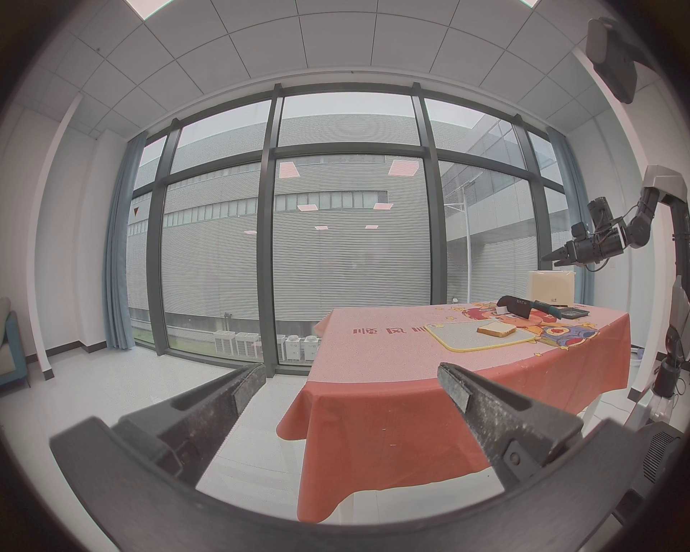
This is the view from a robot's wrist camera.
the point at column 442, row 327 camera depth: 0.49 metres
Euclidean distance the point at column 409, row 351 to the point at column 375, row 194: 1.50 metres
the point at column 409, row 351 camera depth: 0.36 metres
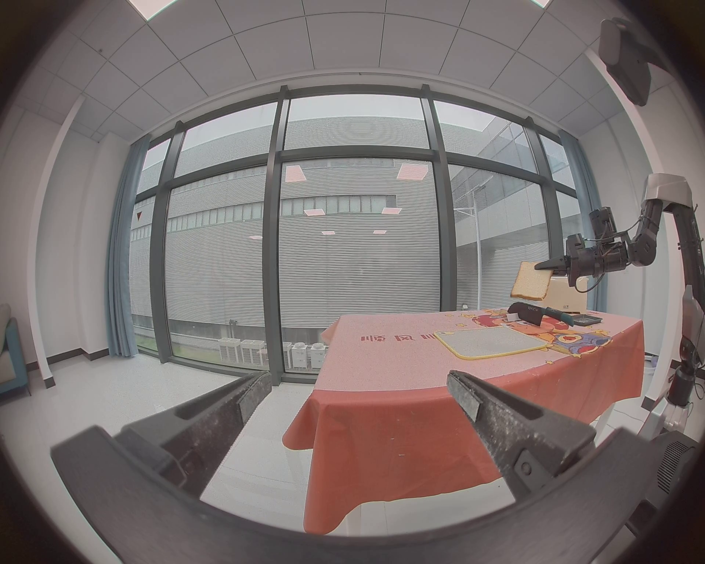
the point at column 320, row 193 camera depth: 1.58 metres
Euclidean distance the point at column 437, row 155 to the point at column 501, row 324: 1.59 metres
the point at column 433, row 221 camera depth: 1.57 metres
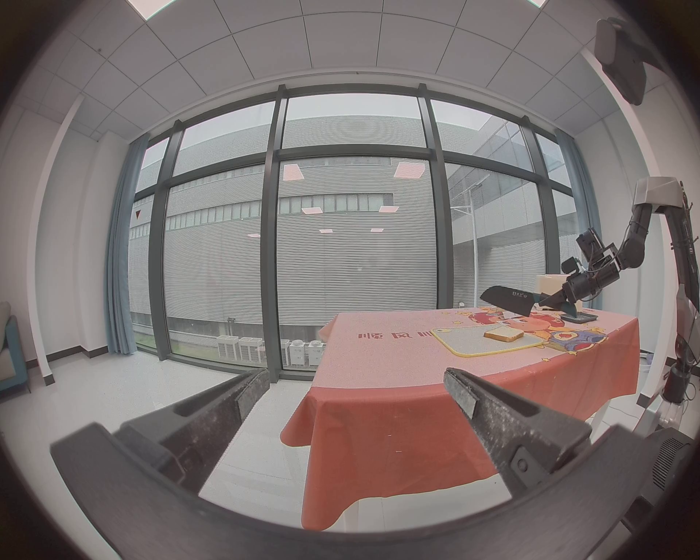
the point at column 197, row 290 camera depth: 1.61 metres
Euclidean distance the point at column 244, row 173 to the point at column 480, row 155: 2.37 metres
the point at column 311, row 427 camera depth: 0.25 metres
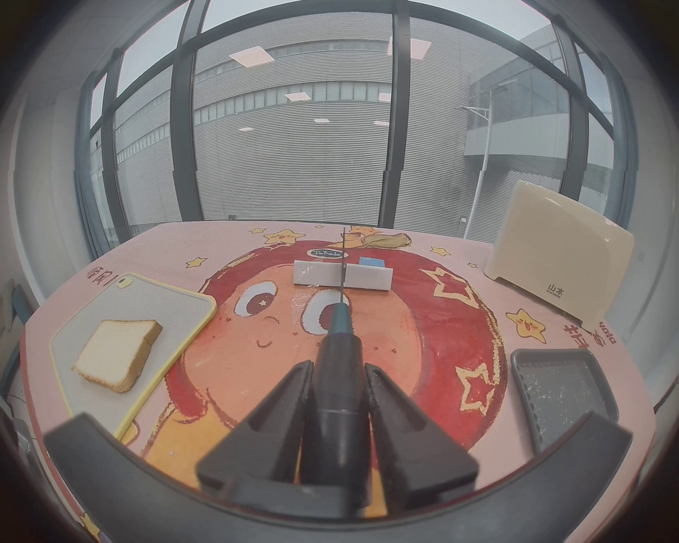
the point at column 233, row 118 camera depth: 0.90 metres
Euclidean distance the point at column 233, row 118 to the point at column 286, row 267: 1.36 metres
the point at column 368, row 185 camera depth: 1.07 metres
